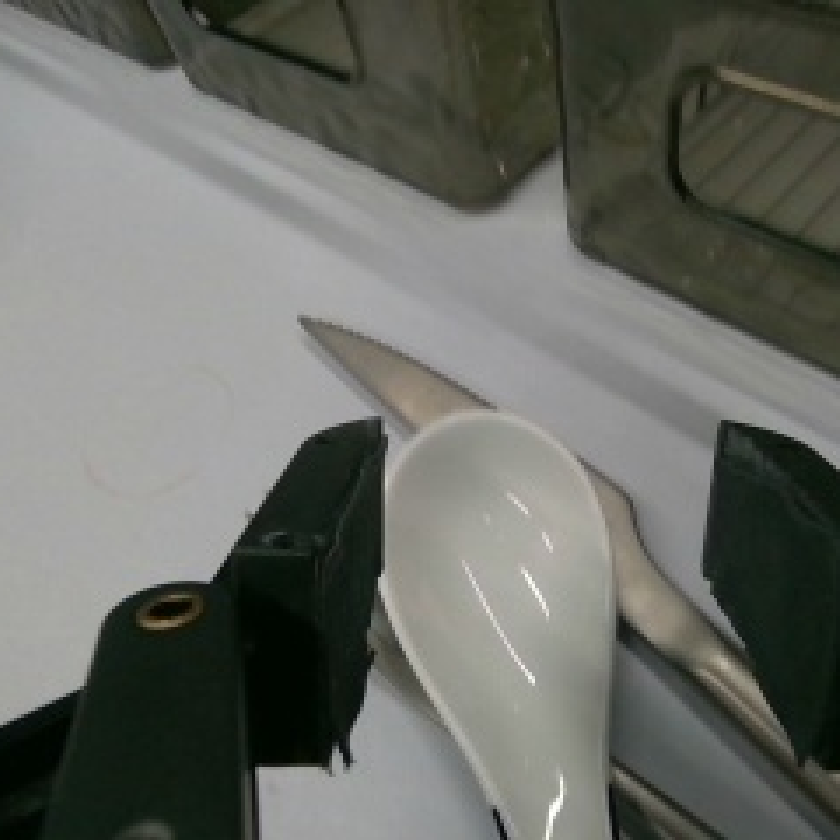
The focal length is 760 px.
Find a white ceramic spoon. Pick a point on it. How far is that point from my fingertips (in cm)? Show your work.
Where the fingertips would meet: pixel (531, 477), depth ≈ 11.2 cm
White ceramic spoon: pixel (495, 586), depth ≈ 12.4 cm
Forward = object depth - fingertip depth = 12.4 - 11.2 = 1.2 cm
Right of the fingertips ≈ -0.5 cm
Down from the fingertips ≈ 1.9 cm
Straight-line distance = sqrt(forward^2 + right^2 + down^2) = sqrt(1.2^2 + (-0.5)^2 + 1.9^2) = 2.3 cm
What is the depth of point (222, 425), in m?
0.184
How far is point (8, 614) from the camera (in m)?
0.166
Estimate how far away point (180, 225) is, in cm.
23.1
